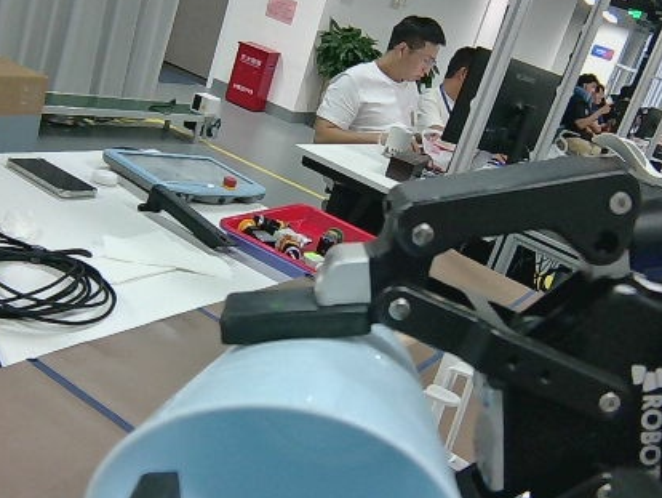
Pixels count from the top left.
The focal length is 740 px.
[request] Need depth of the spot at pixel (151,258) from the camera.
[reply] 1.18 metres
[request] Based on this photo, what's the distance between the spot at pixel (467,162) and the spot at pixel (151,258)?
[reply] 0.63 metres
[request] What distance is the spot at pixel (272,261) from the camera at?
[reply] 1.29 metres
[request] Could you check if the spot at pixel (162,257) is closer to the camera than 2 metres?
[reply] yes
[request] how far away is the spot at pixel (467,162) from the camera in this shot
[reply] 1.43 metres
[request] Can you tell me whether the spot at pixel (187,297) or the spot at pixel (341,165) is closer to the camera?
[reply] the spot at pixel (187,297)
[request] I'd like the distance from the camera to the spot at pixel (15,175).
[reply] 1.32 metres
